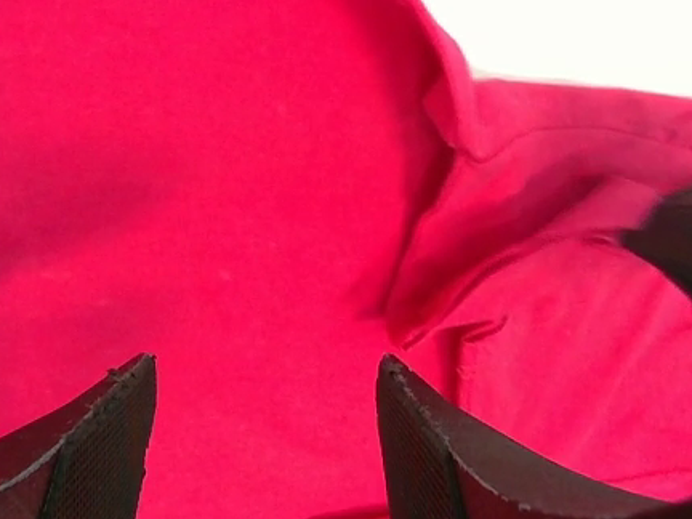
The red t-shirt at x=82, y=136 appears at a camera distance of 19cm.
Relative to the jaws, the side-to-side position of the red t-shirt at x=82, y=136 is 6cm left.
